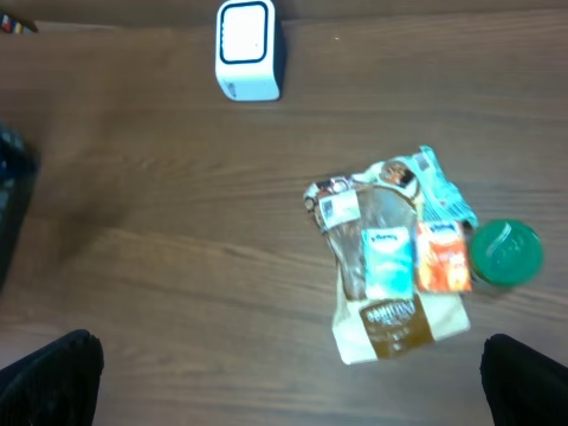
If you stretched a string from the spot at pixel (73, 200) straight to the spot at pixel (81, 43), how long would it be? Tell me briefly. It comes to 0.327 meters.
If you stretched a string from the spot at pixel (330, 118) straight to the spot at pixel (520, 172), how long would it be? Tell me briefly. It comes to 0.255 meters.
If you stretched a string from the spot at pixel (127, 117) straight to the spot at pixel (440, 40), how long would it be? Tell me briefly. It comes to 0.514 meters.
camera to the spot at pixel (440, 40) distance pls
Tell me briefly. I'd say 0.529 meters.
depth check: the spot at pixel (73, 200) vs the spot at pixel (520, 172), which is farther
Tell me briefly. The spot at pixel (73, 200) is the farther one.
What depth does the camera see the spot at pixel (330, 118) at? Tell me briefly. Its depth is about 0.549 meters.
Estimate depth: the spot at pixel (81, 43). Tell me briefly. About 0.752 meters from the camera.
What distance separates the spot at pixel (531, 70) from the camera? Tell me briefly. Close to 0.480 meters.
